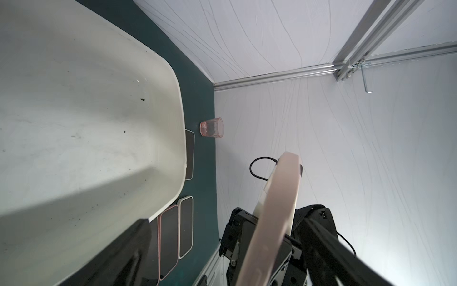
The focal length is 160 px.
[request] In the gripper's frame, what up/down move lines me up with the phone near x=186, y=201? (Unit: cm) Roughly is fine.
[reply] 30 down
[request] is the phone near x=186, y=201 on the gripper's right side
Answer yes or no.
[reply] No.
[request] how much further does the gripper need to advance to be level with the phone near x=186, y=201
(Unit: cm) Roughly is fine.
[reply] 30
